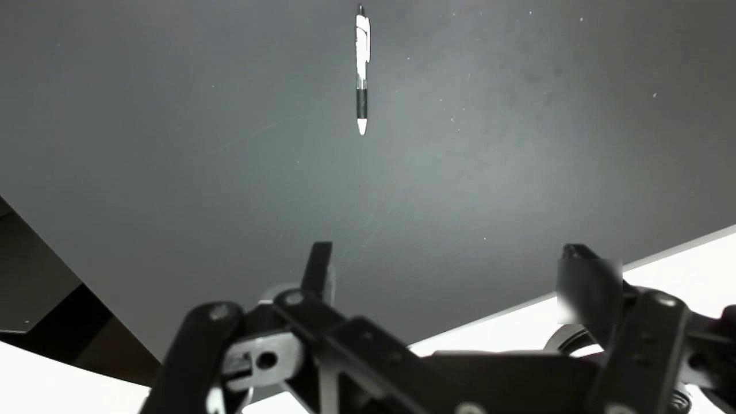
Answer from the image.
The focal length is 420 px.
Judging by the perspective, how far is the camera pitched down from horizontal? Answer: 65°
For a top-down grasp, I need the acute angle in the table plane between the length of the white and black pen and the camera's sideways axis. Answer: 90°
